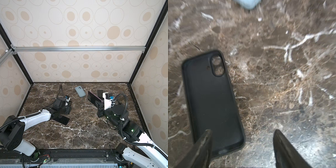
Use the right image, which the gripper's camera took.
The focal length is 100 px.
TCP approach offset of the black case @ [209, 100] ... 7 cm
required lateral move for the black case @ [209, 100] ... Left
